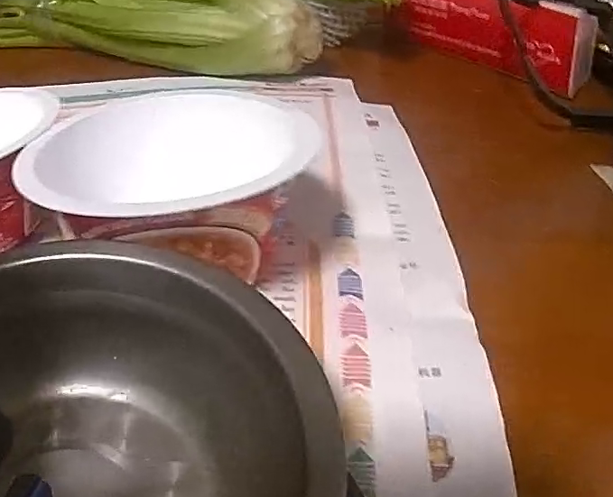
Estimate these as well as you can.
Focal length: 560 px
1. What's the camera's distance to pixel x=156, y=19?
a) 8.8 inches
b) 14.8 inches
b) 14.8 inches
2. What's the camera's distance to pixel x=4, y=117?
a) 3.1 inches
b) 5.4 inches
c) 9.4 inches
c) 9.4 inches
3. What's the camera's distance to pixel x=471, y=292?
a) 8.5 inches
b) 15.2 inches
a) 8.5 inches
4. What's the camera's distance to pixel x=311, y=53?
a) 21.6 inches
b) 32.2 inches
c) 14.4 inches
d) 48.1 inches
c) 14.4 inches
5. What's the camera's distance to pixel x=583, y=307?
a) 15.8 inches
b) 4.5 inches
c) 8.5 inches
c) 8.5 inches
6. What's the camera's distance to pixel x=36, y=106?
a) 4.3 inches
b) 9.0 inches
b) 9.0 inches
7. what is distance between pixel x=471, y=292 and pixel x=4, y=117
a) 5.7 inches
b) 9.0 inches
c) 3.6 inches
b) 9.0 inches
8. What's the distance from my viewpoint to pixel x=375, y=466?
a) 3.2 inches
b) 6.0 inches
b) 6.0 inches
